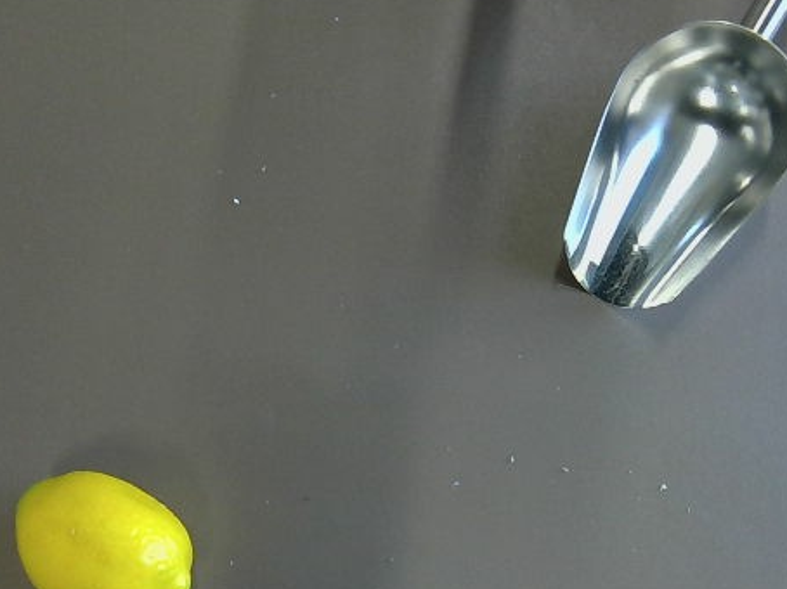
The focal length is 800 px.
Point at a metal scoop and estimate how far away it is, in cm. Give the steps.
Pixel: (689, 156)
Edges: (612, 91), (781, 176)
Size in pixels = √((781 − 612)² + (176 − 91)²) = 189 px
Physical size ≈ 9.4 cm
Depth = focal length × physical size / size in pixels = 800 × 9.4 / 189 = 39.8 cm
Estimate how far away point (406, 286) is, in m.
0.422
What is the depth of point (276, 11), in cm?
43.9
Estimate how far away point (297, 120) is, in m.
0.433
